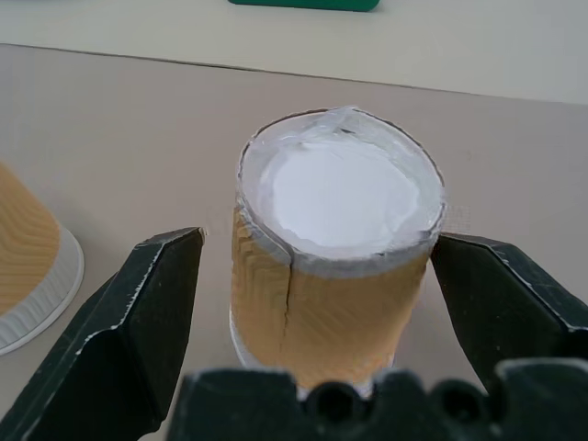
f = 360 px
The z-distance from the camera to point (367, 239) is eight centimetres.
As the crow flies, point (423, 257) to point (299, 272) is three centimetres.
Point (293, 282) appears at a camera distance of eight centimetres.
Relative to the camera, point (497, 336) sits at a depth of seven centimetres.
